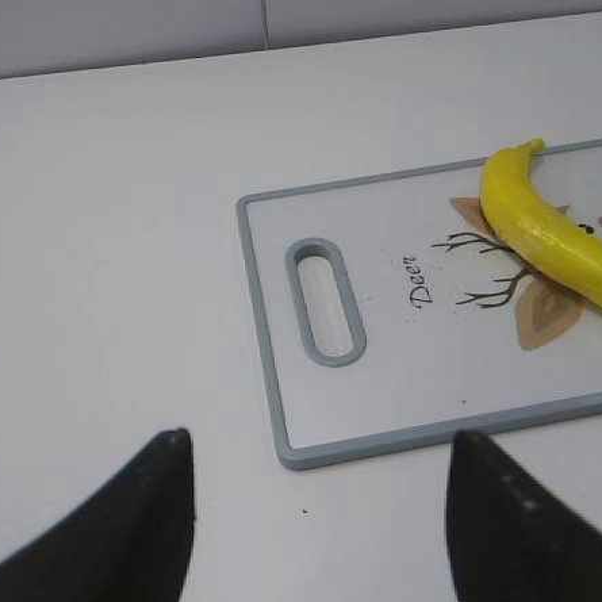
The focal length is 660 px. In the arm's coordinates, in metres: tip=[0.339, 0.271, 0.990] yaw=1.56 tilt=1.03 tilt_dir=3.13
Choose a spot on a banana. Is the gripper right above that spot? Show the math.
Banana: at (572, 257)
Where the gripper would land: below the image
Offset right in the image ≈ 0.160 m
Offset up in the image ≈ 0.233 m
Image right, in the arm's axes = (cos(yaw), sin(yaw)) = (cos(1.56), sin(1.56)) = (0.011, 1.000)
Image up, in the arm's axes = (-sin(yaw), cos(yaw)) = (-1.000, 0.011)
Move = offset right · image right + offset up · image up = 0.160 · (0.011, 1.000) + 0.233 · (-1.000, 0.011) = (-0.231, 0.163) m
New position = tip + move = (0.339, 0.271) + (-0.231, 0.163) = (0.108, 0.434) m
Distance to move = √((-0.231)² + 0.163²) = 0.283 m
Lined up (within 0.02 m)? 0.283 ≥ 0.02, so no
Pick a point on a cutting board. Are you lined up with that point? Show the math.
Cutting board: at (453, 341)
Where the gripper would land: below the image
Offset right in the image ≈ 0.089 m
Offset up in the image ≈ 0.195 m
Image right, in the arm's axes = (cos(yaw), sin(yaw)) = (cos(1.56), sin(1.56)) = (0.011, 1.000)
Image up, in the arm's axes = (-sin(yaw), cos(yaw)) = (-1.000, 0.011)
Move = offset right · image right + offset up · image up = 0.089 · (0.011, 1.000) + 0.195 · (-1.000, 0.011) = (-0.194, 0.091) m
New position = tip + move = (0.339, 0.271) + (-0.194, 0.091) = (0.145, 0.362) m
Distance to move = √((-0.194)² + 0.091²) = 0.214 m
Lined up (within 0.02 m)? 0.214 ≥ 0.02, so no
